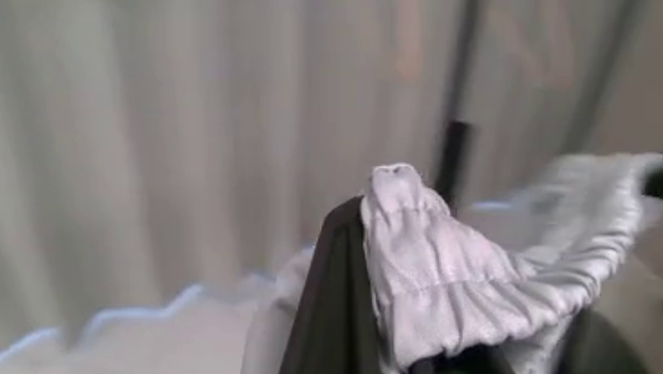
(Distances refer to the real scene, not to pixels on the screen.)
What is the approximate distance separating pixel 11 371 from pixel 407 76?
1182mm

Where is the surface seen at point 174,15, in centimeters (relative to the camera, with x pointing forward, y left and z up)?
(117.1, 30.8, 33.5)

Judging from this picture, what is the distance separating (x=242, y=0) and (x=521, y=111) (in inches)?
36.63

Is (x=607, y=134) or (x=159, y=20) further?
(x=607, y=134)

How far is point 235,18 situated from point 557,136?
1.156 m

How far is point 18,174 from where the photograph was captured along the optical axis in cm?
115.7

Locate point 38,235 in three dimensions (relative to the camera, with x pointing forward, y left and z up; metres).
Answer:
(1.228, 0.623, -0.105)

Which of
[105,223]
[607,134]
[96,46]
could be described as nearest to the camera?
[96,46]

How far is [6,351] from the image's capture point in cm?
132.9

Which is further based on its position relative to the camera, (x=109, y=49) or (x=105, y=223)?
(x=105, y=223)

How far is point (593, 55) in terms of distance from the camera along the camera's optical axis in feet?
5.816

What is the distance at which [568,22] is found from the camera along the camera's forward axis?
167.1 cm

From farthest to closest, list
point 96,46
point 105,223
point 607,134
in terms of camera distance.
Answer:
point 607,134 → point 105,223 → point 96,46

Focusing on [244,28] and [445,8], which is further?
[445,8]

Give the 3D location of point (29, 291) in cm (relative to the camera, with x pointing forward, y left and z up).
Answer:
(130.0, 68.6, -24.0)

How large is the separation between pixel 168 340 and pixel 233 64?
2.229ft

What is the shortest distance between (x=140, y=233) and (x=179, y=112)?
1.001ft

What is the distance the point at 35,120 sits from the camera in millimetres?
1144

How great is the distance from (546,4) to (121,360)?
1.418 metres

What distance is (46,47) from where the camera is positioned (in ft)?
3.589

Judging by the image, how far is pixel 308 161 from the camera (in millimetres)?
1486

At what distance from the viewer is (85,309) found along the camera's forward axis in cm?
137.6

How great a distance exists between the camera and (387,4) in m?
1.392
